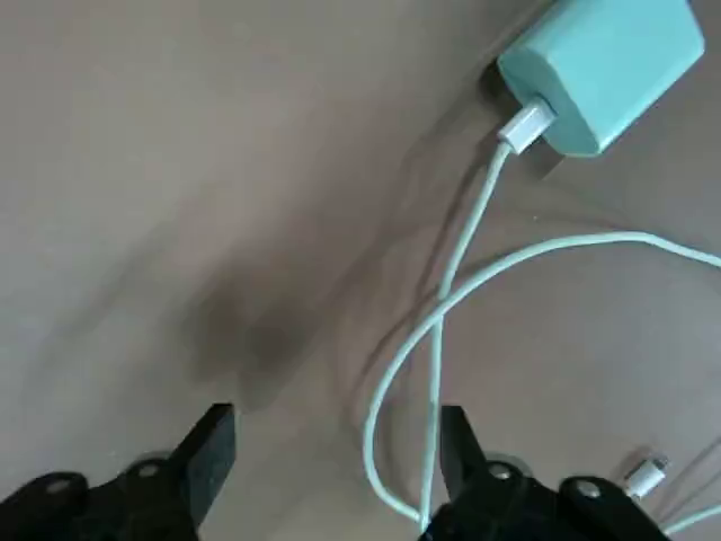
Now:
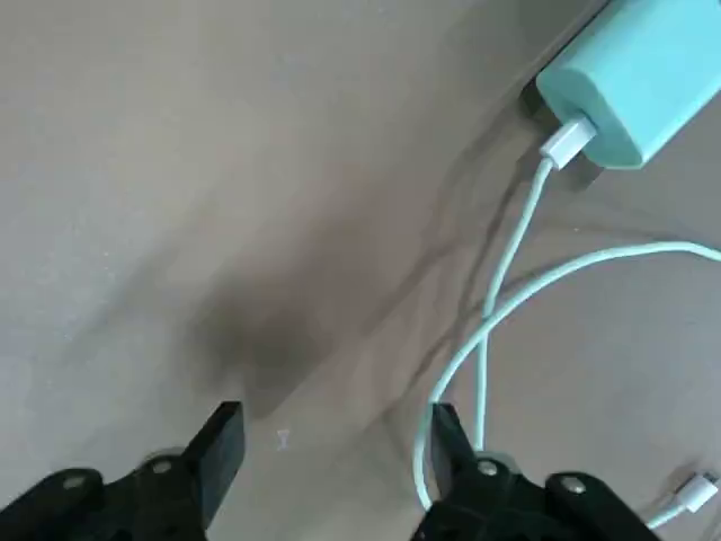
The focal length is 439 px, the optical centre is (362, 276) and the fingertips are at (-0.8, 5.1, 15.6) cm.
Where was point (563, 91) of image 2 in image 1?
[523, 74]
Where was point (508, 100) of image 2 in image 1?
[469, 82]
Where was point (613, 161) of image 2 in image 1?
[571, 148]
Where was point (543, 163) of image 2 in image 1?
[501, 148]
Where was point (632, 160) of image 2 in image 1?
[589, 148]
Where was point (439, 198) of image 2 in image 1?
[397, 180]
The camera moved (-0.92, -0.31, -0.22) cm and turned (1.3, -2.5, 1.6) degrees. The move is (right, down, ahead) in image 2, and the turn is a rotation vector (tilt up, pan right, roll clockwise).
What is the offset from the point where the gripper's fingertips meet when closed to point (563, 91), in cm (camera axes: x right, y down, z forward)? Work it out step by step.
In image 1: (523, 74)
Lens distortion: small
Without the rotation = (523, 74) rotated by (-1.3, 2.5, -1.6) degrees = (538, 78)
Disparity in x = 538 - 563 = -25 px
Pixels from centre = 538 - 362 = 176 px
Depth = (focal length * move right - pixels from centre * move ahead) / disparity = (439 * (-0.92) - 176 * (-0.22)) / (-25) = (-403.88 - (-38.72)) / (-25) = -365.16 / (-25) = 14.6 cm
Right of the camera = (x - centre x) * depth / focal length = (563 - 362) * 14.6 / 439 = 6.7 cm
Down from the camera = (y - centre y) * depth / focal length = (91 - 276) * 14.6 / 439 = -6.2 cm
Offset = (right, down, depth) - fingertips = (6.7, -6.2, 14.6) - (-0.8, 5.1, 15.6) = (7.5, -11.3, -1.0) cm
Between the fingers? no
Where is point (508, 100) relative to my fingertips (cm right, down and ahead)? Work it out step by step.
In image 1: (469, 82)
Lens distortion: small
Without the rotation = (469, 82) rotated by (-1.3, 2.5, -1.6) degrees = (483, 88)
Disparity in x = 483 - 508 = -25 px
Pixels from centre = 483 - 362 = 121 px
Depth = (focal length * move right - pixels from centre * move ahead) / disparity = (439 * (-0.92) - 121 * (-0.22)) / (-25) = (-403.88 - (-26.62)) / (-25) = -377.26 / (-25) = 15.1 cm
Right of the camera = (x - centre x) * depth / focal length = (508 - 362) * 15.1 / 439 = 5.0 cm
Down from the camera = (y - centre y) * depth / focal length = (100 - 276) * 15.1 / 439 = -6.1 cm
Offset = (right, down, depth) - fingertips = (5.0, -6.1, 15.1) - (-0.8, 5.1, 15.6) = (5.8, -11.2, -0.5) cm
Between the fingers? no
